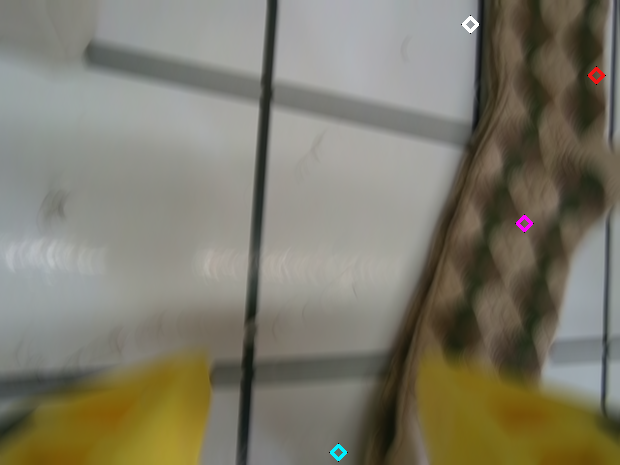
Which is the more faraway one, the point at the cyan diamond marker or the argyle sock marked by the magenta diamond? The argyle sock marked by the magenta diamond.
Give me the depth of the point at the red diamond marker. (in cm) 20 centimetres.
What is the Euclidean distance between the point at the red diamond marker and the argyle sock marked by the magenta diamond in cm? 9 centimetres.
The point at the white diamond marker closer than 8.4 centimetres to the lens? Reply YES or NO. NO.
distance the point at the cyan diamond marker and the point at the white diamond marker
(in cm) 19 centimetres.
